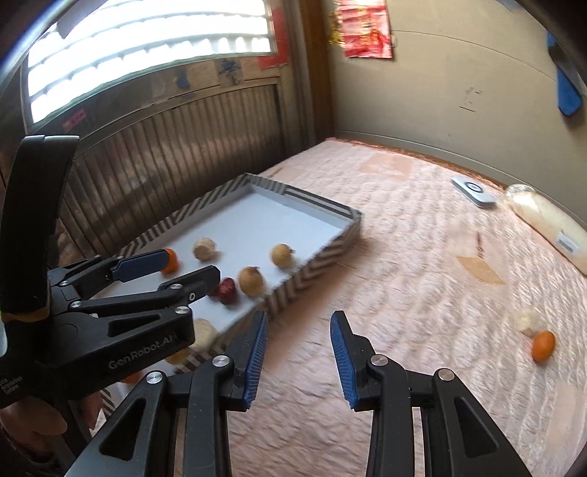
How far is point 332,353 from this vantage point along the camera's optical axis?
0.565 ft

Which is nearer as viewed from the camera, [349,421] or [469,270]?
[349,421]

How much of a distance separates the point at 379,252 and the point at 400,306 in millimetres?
75

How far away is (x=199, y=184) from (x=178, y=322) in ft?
1.51

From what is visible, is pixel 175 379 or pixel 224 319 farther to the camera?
pixel 224 319

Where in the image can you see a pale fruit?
(528, 319)

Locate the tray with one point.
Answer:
[315,253]

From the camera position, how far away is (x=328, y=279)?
228mm

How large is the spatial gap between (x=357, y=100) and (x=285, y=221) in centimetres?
62.1

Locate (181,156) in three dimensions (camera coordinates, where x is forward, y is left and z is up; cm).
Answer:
(39.7, 23.9, 22.0)

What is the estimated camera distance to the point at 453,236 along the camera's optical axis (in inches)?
9.95

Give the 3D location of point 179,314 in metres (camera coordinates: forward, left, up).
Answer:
(0.092, 0.052, -0.024)

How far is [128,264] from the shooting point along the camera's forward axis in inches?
5.65

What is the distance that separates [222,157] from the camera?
0.48 meters

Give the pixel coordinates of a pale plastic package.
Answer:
(546, 220)

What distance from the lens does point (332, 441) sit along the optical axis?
0.397ft

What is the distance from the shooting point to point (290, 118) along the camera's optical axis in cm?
59.9

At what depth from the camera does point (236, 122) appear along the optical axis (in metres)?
0.47

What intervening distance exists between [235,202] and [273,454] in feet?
1.14

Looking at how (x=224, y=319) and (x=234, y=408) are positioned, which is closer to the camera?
(x=234, y=408)
